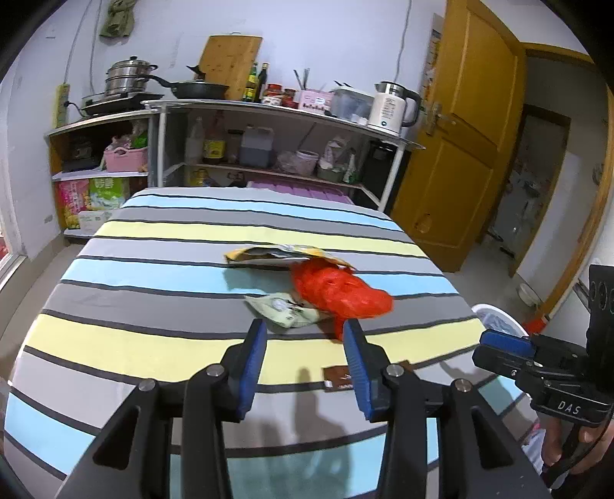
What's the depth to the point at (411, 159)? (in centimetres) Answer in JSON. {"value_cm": 97.8}
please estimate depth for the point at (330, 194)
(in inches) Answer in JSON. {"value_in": 47.5}
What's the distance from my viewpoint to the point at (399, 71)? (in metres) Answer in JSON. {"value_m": 0.979}
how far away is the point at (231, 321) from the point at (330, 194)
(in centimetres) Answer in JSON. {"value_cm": 110.3}
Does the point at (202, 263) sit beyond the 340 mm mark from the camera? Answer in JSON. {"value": false}
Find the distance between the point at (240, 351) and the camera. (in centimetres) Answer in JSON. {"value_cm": 9.1}
